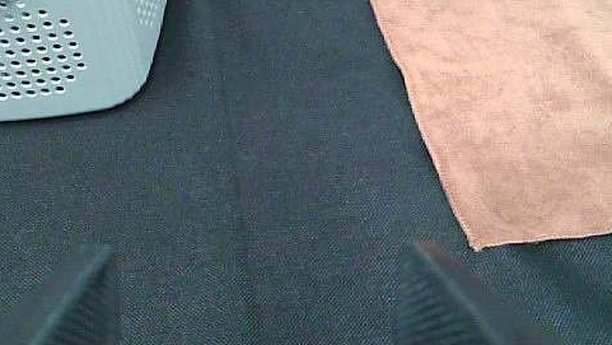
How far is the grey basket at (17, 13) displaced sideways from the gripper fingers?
Laterally, the grey basket at (17, 13) lies away from the gripper tips by 13.7 centimetres left.
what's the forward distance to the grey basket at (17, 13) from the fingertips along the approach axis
Looking down the gripper's axis, the fingertips are behind the grey basket at (17, 13) by 27.3 centimetres.
